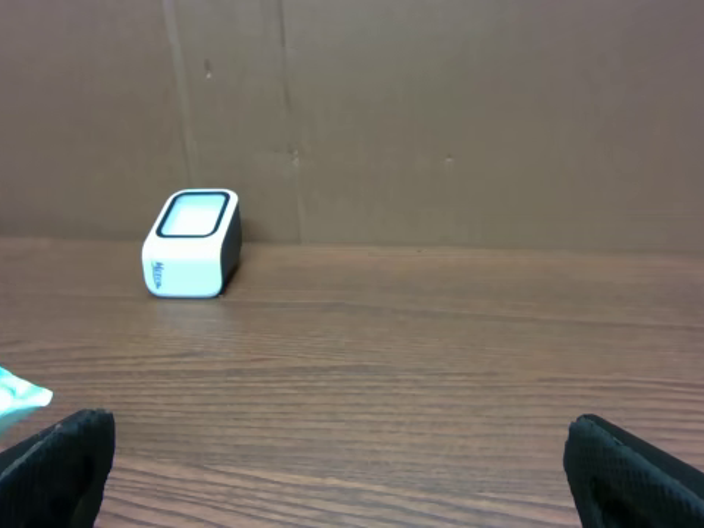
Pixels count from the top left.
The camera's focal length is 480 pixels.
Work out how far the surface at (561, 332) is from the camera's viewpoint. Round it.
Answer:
45 cm
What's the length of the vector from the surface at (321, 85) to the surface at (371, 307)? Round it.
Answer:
27 cm
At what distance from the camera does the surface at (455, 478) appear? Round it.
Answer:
30 cm
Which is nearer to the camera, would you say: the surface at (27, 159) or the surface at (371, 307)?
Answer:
The surface at (371, 307)
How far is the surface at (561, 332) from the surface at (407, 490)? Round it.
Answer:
23 cm
